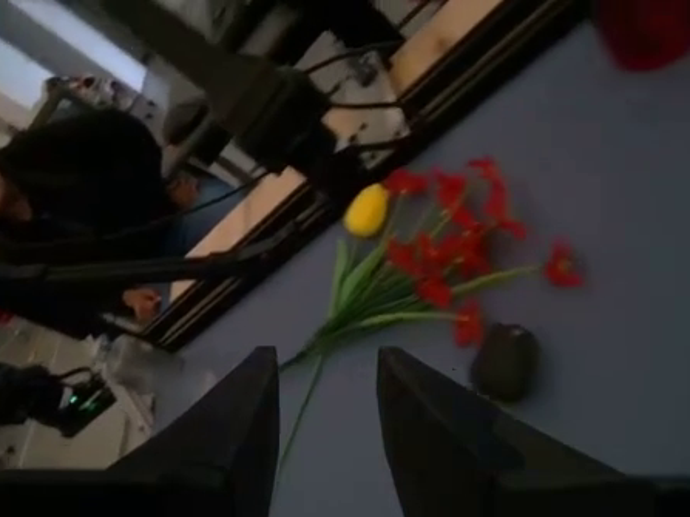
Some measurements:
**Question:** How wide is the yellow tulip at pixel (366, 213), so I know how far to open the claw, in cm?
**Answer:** ~3.4 cm.

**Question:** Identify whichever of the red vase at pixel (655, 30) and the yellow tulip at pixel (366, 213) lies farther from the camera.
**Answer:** The yellow tulip.

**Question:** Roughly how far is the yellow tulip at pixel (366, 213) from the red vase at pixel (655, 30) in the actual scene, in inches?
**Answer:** ~8.9 in.

